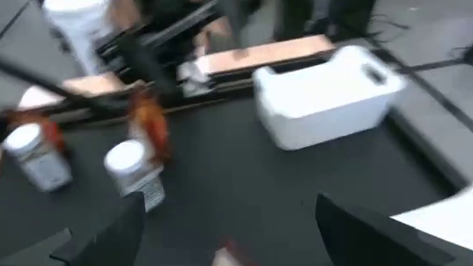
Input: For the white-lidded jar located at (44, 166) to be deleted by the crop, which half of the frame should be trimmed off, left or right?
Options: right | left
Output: left
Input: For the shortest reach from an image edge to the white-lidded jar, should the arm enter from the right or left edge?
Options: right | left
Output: left
